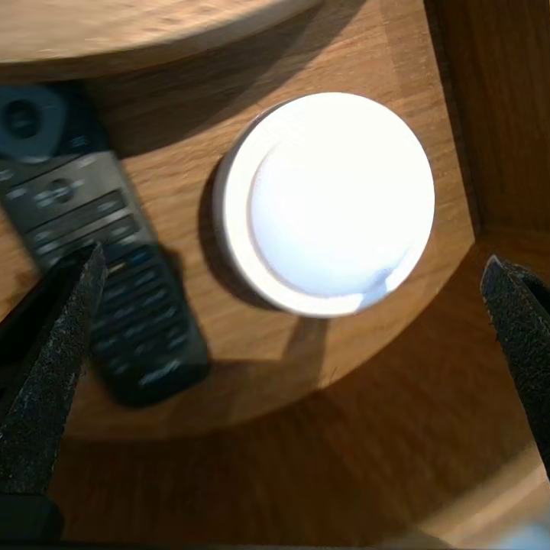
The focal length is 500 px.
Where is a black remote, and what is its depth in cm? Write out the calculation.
Pixel: (33, 134)
Endpoints: (32, 256), (135, 196)
Apparent size = √((135 − 32)² + (256 − 196)²) = 119 px
Real size ≈ 4.8 cm
Depth = focal length × real size / apparent size = 500 × 4.8 / 119 = 20.2 cm
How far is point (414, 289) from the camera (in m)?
0.248
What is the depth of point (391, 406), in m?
0.208
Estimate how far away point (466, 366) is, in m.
0.203
